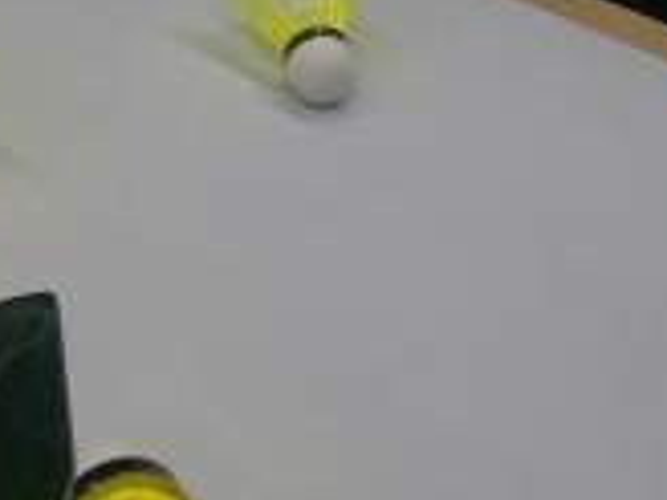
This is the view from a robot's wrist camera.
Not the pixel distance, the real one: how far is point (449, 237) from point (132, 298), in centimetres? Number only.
10.9

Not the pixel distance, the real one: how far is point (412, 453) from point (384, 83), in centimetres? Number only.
20.0

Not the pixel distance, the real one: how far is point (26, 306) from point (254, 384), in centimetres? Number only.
15.4

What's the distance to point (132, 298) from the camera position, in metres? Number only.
0.259

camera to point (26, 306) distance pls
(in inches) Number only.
3.5

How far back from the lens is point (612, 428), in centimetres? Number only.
24.3

